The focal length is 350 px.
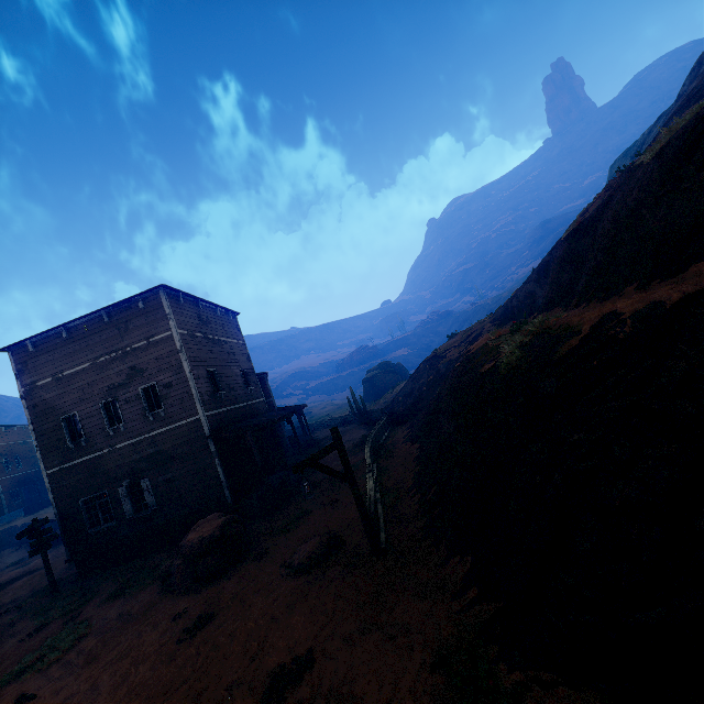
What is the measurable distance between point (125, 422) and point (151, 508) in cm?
396

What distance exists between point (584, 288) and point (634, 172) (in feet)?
10.0

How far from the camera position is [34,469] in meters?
46.3

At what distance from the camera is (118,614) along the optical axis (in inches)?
411

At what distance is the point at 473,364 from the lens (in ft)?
33.1

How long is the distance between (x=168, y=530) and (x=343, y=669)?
13.5m

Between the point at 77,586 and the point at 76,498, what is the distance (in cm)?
358

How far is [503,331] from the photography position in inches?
447

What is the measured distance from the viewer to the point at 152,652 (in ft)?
25.7

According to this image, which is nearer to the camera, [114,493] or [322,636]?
[322,636]

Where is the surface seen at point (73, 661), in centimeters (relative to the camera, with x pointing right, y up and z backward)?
(-689, -765, -870)

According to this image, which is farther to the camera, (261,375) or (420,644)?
(261,375)

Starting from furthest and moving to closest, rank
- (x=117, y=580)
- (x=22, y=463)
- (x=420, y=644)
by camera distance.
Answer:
(x=22, y=463) → (x=117, y=580) → (x=420, y=644)

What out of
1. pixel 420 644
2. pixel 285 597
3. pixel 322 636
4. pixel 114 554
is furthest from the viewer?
pixel 114 554

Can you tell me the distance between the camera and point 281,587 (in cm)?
846

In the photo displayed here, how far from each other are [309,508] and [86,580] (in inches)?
410

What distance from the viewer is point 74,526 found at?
15.9 meters

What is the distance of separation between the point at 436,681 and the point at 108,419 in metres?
16.8

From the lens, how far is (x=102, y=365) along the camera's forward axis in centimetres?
1608

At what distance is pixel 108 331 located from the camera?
16125 mm

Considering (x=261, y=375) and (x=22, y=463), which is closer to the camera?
(x=261, y=375)

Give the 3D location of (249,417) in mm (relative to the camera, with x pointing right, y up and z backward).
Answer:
(-5739, -3652, -19641)

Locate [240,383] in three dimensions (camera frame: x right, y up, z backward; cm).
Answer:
(-656, -184, -2069)
